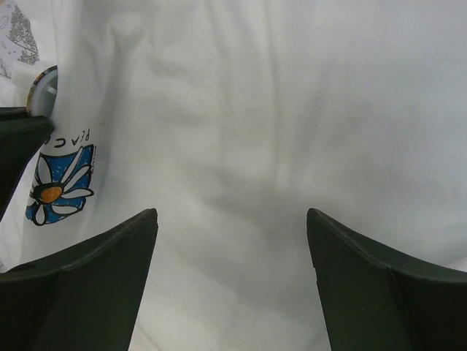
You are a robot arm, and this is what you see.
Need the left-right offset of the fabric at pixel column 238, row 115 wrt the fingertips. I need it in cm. Roughly 0.4 centimetres right.
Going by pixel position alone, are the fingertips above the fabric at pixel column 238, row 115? Nope.
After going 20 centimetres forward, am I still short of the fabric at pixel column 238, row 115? nope
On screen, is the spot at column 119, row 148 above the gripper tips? Yep.
